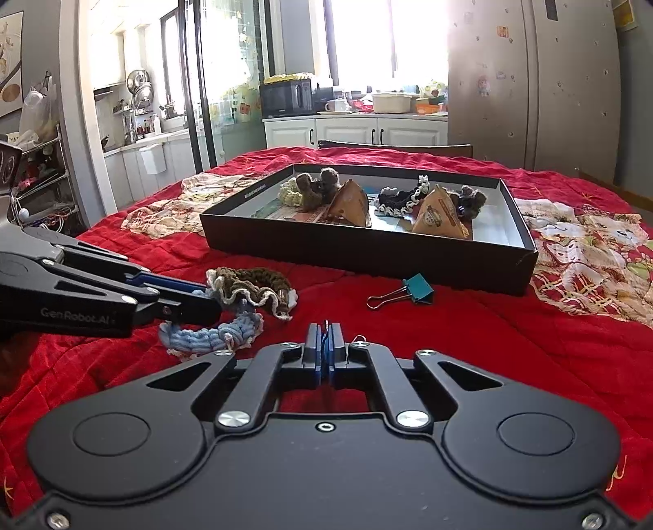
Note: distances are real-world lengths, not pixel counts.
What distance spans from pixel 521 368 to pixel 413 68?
2305mm

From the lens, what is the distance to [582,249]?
0.238 metres

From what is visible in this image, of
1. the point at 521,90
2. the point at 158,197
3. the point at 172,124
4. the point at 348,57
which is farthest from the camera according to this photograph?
the point at 172,124

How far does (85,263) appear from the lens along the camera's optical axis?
0.151m

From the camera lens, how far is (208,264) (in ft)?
0.954

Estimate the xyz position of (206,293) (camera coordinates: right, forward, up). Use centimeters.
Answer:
(-7.4, 18.0, -2.3)

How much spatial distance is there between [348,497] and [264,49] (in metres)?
2.741

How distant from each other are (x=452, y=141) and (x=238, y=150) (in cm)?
152.8

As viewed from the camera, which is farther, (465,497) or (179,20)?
(179,20)

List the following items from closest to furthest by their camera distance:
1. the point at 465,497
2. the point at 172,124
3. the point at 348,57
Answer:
the point at 465,497, the point at 348,57, the point at 172,124

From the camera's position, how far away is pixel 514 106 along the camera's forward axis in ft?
3.477

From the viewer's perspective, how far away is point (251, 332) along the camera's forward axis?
0.584 ft

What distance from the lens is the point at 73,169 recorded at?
104.2 cm

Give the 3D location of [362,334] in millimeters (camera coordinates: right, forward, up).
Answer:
(25, 193, -51)

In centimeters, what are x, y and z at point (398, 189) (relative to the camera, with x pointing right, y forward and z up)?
(10.4, 41.6, 9.5)

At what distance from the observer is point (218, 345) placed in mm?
165

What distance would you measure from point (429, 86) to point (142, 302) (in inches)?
81.42

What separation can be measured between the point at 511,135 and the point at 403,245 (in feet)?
4.341

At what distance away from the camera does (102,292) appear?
0.111 meters

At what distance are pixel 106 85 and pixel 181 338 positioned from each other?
13.935ft

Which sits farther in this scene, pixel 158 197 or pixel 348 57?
pixel 348 57

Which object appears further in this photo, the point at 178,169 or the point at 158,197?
the point at 178,169

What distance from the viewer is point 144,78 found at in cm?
290.9
